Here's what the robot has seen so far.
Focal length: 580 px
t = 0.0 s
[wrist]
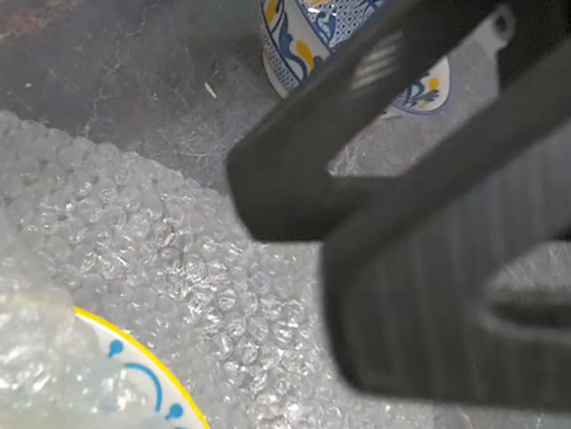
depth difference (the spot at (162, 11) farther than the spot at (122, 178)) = 0.060 m
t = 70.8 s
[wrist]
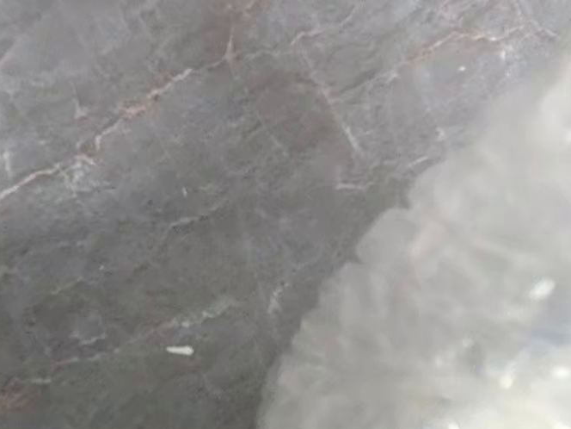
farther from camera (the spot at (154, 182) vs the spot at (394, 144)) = the spot at (394, 144)
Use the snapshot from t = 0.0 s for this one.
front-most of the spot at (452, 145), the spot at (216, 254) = the spot at (452, 145)
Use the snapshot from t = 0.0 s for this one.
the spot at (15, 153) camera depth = 0.197 m
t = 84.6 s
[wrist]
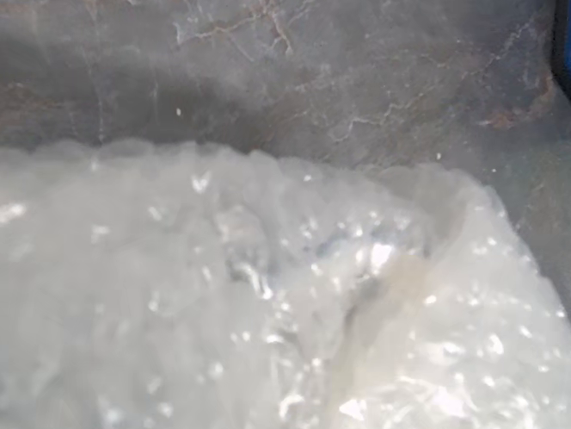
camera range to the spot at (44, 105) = 0.130 m
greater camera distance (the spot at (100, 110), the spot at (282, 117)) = the spot at (282, 117)
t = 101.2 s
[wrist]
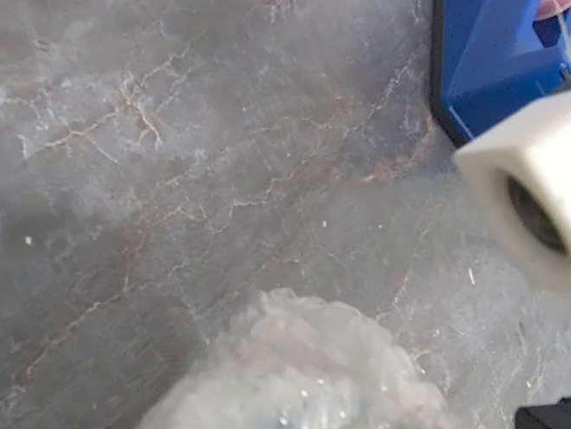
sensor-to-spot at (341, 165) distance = 0.265 m
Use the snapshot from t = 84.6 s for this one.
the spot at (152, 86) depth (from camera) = 0.155 m
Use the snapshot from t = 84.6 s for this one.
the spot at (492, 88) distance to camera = 0.310 m
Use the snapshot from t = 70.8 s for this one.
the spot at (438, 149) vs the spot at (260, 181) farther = the spot at (438, 149)
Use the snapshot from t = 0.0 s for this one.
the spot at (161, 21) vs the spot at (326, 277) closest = the spot at (326, 277)
